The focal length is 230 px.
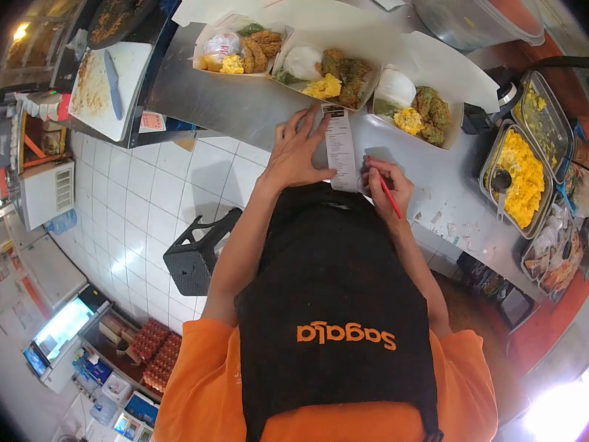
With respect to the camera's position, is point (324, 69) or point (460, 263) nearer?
point (324, 69)

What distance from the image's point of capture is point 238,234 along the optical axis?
1.235 feet

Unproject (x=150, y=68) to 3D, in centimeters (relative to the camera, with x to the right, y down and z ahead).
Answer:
(-38.9, -41.1, 40.7)

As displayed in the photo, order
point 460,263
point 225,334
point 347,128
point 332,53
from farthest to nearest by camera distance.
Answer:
point 460,263, point 347,128, point 332,53, point 225,334

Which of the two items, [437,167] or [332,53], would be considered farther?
[437,167]

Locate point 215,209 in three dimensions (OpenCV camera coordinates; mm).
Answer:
(-540, -76, 1467)

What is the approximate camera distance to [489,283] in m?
1.001

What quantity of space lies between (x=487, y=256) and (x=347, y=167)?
1.629ft

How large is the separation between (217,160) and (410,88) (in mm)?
1235

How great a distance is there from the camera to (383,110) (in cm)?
39.7

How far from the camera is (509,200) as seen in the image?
0.358 metres

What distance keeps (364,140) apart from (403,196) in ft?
0.483

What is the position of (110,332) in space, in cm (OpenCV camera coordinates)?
(-234.3, 140.8, 186.0)

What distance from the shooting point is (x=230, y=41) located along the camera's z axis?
1.091 feet

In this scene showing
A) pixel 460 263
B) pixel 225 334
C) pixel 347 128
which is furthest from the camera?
pixel 460 263

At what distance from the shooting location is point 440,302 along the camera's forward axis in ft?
1.135

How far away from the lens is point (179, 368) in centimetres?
21.0

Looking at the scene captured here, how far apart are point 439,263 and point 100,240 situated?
10.599 feet

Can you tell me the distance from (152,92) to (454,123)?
74.6 centimetres

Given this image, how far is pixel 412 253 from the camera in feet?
1.261

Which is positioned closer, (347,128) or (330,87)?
(330,87)

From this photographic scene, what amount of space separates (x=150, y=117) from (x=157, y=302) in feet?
6.493

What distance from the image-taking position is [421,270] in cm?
37.2
